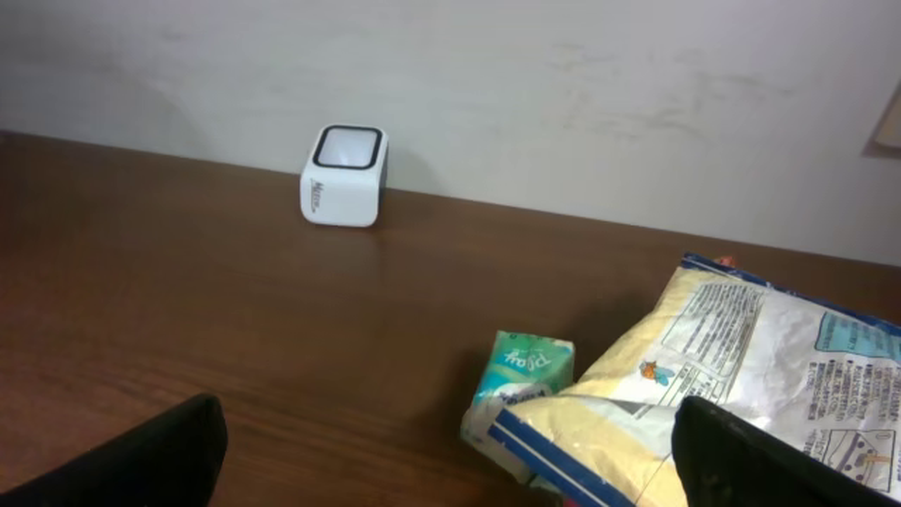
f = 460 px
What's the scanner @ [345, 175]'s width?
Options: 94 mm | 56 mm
94 mm
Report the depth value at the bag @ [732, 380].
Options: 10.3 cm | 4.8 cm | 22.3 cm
22.3 cm
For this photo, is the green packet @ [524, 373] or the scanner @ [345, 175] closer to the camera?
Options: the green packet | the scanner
the green packet
